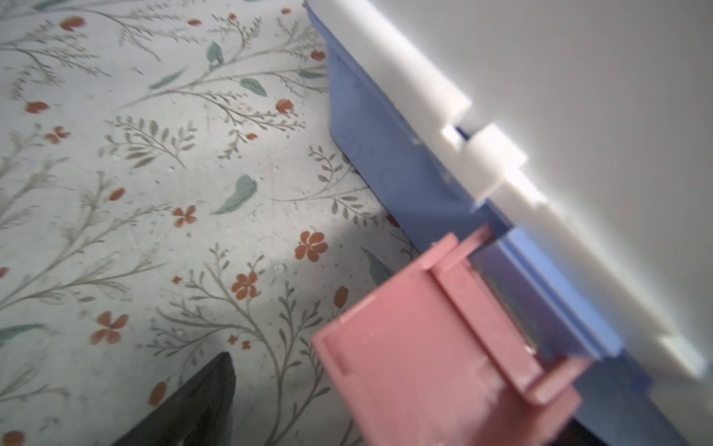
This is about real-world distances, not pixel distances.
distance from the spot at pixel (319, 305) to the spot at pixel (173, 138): 12.8 centimetres
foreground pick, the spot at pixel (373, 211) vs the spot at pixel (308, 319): the spot at pixel (308, 319)
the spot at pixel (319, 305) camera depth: 12.1 centimetres
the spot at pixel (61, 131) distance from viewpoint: 14.5 centimetres
